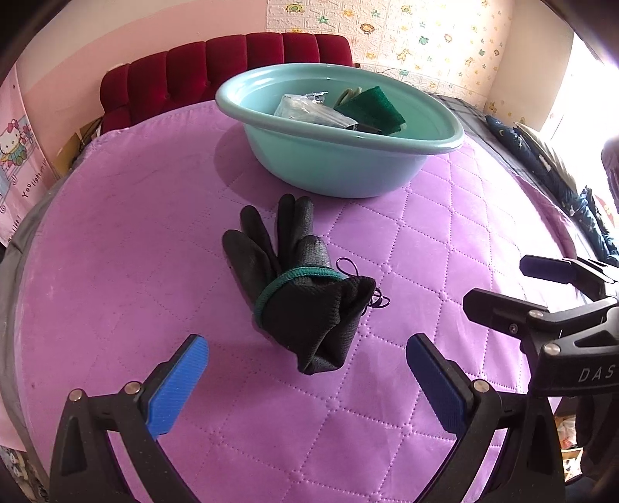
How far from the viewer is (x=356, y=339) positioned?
16.5 centimetres

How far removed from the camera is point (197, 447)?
0.373 feet

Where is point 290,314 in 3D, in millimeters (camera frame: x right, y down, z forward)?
(-8, 25, 127)

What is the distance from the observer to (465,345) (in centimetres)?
16.2

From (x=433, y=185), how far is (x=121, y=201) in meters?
0.384

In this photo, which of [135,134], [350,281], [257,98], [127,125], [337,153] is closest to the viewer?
[350,281]

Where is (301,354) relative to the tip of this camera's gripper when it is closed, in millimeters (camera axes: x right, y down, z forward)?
(-2, 11, -9)

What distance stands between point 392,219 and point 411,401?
0.554ft

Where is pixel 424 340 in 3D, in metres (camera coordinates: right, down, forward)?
(0.055, 0.034, 0.096)

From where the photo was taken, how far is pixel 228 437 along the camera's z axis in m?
0.121

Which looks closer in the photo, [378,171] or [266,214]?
[378,171]

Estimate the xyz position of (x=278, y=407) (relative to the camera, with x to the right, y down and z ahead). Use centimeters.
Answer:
(-1.7, 9.1, 13.6)

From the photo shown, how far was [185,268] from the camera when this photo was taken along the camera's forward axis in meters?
0.180

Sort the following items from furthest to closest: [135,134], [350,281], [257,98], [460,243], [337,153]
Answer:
[135,134] → [257,98] → [460,243] → [337,153] → [350,281]

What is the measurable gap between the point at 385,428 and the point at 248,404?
9.6cm

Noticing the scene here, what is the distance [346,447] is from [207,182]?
10.74 inches

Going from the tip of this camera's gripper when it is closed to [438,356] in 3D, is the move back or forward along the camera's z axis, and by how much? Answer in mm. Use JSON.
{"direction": "back", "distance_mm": 47}

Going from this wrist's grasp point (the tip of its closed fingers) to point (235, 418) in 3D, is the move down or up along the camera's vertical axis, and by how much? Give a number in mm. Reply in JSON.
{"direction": "down", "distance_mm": 64}

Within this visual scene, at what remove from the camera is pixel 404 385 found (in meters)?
0.148

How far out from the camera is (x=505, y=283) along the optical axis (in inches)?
7.49

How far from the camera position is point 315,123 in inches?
8.05

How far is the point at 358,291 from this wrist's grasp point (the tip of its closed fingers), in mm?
39

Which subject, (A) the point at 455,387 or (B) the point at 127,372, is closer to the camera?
(A) the point at 455,387

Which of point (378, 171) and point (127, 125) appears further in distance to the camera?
point (127, 125)

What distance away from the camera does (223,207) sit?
8.50 inches

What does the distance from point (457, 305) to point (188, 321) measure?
0.734 ft

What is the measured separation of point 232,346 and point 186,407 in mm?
57
